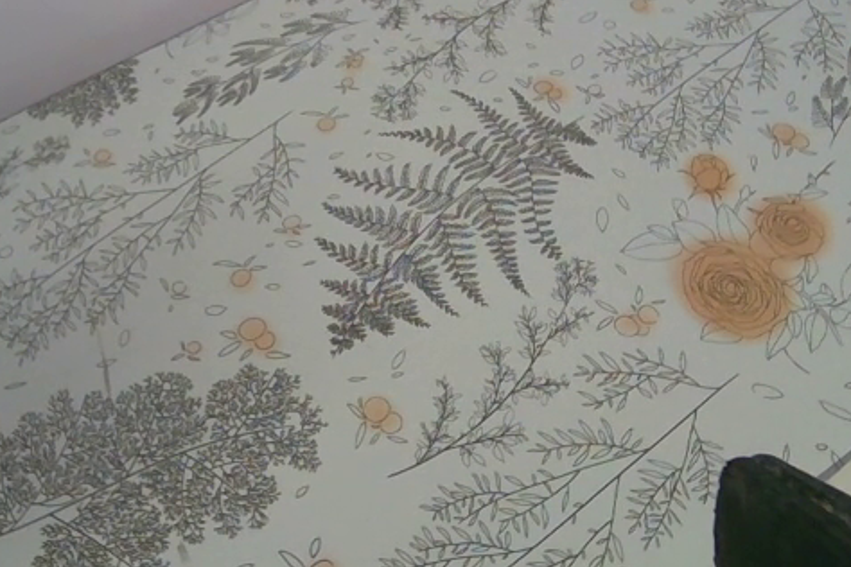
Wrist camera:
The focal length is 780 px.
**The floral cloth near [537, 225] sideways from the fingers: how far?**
8.3 centimetres right, roughly.

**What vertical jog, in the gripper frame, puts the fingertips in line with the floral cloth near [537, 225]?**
Shift 7.0 centimetres down.

